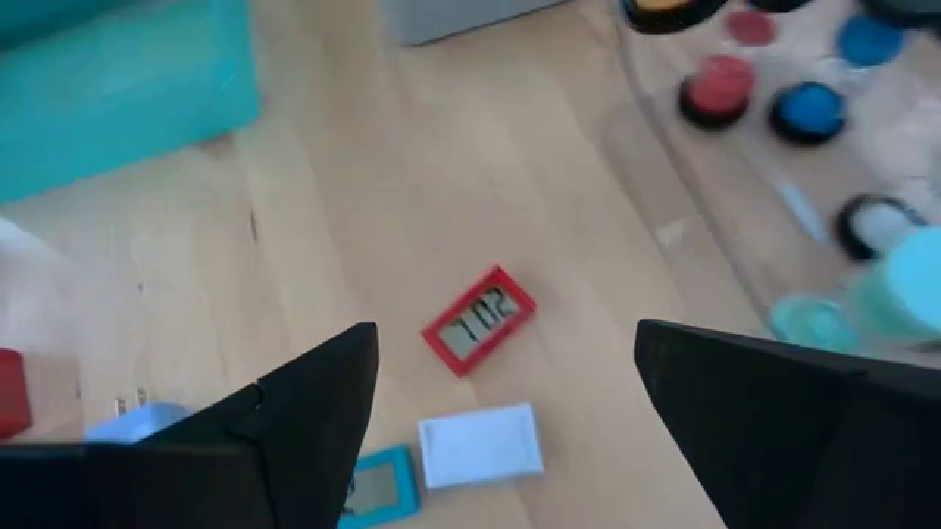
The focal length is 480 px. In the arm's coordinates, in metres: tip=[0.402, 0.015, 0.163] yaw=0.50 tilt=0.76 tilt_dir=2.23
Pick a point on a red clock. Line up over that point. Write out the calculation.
Red clock: pixel (494, 306)
Where the gripper would land: (533, 408)
Error right in the picture ≈ -0.020 m
Error up in the picture ≈ 0.059 m
Picture right, in the arm's axes = (cos(yaw), sin(yaw)) = (cos(0.50), sin(0.50)) = (0.878, 0.479)
Picture up, in the arm's axes = (-sin(yaw), cos(yaw)) = (-0.479, 0.878)
Move = error right · picture right + error up · picture up = -0.020 · (0.878, 0.479) + 0.059 · (-0.479, 0.878) = (-0.046, 0.042) m
Goal = tip + move = (0.402, 0.015) + (-0.046, 0.042) = (0.356, 0.057) m
Distance to move = √((-0.046)² + 0.042²) = 0.062 m
Already lined up (within 0.02 m)? 0.062 ≥ 0.02, so no
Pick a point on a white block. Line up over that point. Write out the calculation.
White block: pixel (481, 443)
Where the gripper would land: (533, 408)
Error right in the picture ≈ -0.028 m
Error up in the picture ≈ -0.016 m
Picture right, in the arm's axes = (cos(yaw), sin(yaw)) = (cos(0.50), sin(0.50)) = (0.878, 0.479)
Picture up, in the arm's axes = (-sin(yaw), cos(yaw)) = (-0.479, 0.878)
Move = error right · picture right + error up · picture up = -0.028 · (0.878, 0.479) + (-0.016) · (-0.479, 0.878) = (-0.017, -0.027) m
Goal = tip + move = (0.402, 0.015) + (-0.017, -0.027) = (0.385, -0.012) m
Distance to move = √((-0.017)² + (-0.027)²) = 0.032 m
Already lined up (within 0.02 m)? 0.032 ≥ 0.02, so no
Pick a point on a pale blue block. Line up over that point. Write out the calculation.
Pale blue block: pixel (128, 428)
Where the gripper would land: (533, 408)
Error right in the picture ≈ -0.226 m
Error up in the picture ≈ -0.010 m
Picture right, in the arm's axes = (cos(yaw), sin(yaw)) = (cos(0.50), sin(0.50)) = (0.878, 0.479)
Picture up, in the arm's axes = (-sin(yaw), cos(yaw)) = (-0.479, 0.878)
Move = error right · picture right + error up · picture up = -0.226 · (0.878, 0.479) + (-0.010) · (-0.479, 0.878) = (-0.194, -0.117) m
Goal = tip + move = (0.402, 0.015) + (-0.194, -0.117) = (0.208, -0.102) m
Distance to move = √((-0.194)² + (-0.117)²) = 0.227 m
Already lined up (within 0.02 m)? 0.227 ≥ 0.02, so no
